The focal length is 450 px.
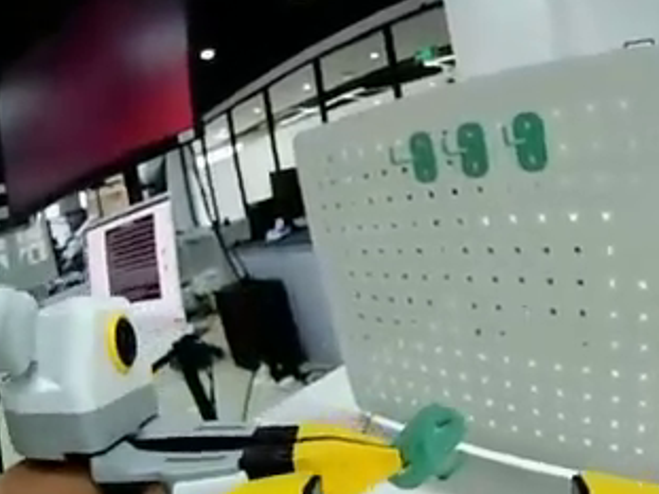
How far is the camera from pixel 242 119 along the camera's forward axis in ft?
19.11

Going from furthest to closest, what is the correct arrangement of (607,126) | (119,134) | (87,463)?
(119,134)
(607,126)
(87,463)

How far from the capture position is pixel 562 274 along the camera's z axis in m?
0.31

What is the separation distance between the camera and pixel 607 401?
0.30 m

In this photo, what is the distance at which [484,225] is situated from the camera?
1.154ft

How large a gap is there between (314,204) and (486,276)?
0.23 m

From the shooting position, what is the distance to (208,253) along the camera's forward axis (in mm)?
5074

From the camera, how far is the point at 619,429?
294 millimetres

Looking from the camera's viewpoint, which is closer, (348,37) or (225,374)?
(225,374)

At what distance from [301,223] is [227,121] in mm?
3527

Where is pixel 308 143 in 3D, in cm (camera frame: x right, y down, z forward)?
(-2.7, -11.8, 50.6)

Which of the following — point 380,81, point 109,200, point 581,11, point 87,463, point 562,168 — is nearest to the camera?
point 87,463

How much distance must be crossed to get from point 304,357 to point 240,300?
51.5cm

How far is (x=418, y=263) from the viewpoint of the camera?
42.1cm

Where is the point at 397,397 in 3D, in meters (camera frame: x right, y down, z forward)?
(0.075, 0.178, 0.506)

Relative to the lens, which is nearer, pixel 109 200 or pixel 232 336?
pixel 232 336

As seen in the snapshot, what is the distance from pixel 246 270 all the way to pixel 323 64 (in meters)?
2.69

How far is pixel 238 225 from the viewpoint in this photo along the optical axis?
5411 mm

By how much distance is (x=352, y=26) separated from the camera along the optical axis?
4066 mm

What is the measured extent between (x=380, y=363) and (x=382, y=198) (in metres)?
0.20

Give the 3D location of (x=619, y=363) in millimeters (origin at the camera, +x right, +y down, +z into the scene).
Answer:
(220, 91, 284)

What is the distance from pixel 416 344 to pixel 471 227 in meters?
0.15

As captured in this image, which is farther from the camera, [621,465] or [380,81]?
[380,81]
